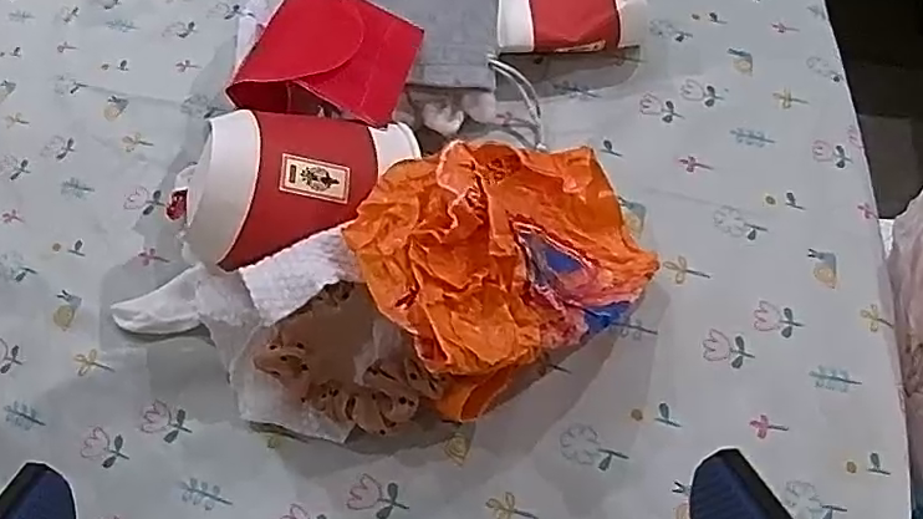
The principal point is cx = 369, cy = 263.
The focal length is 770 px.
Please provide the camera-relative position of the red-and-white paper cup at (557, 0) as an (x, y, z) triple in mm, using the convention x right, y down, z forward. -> (97, -128, 390)
